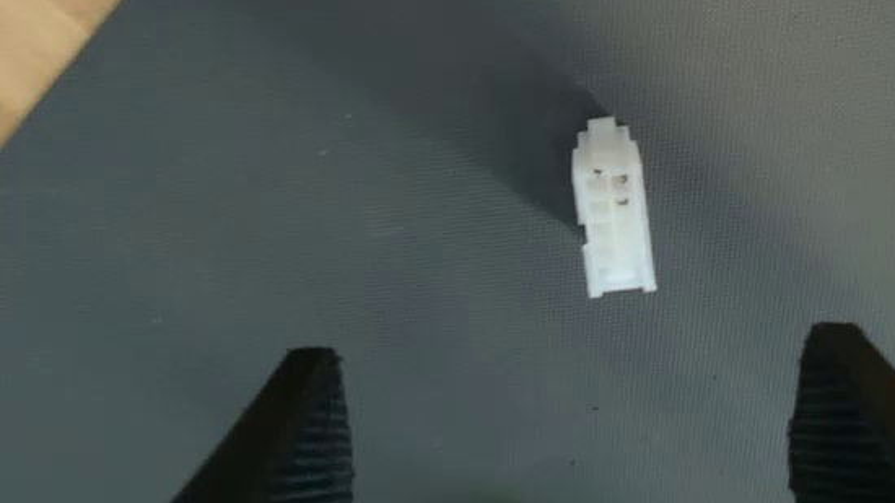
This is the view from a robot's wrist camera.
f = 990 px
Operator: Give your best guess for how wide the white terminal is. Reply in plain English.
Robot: From the image, the width of the white terminal is estimated at 1.2 cm.
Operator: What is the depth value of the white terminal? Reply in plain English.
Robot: The distance from the camera to the white terminal is 17.7 cm.
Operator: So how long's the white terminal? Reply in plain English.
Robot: At its longest, the white terminal measures roughly 3.3 cm.
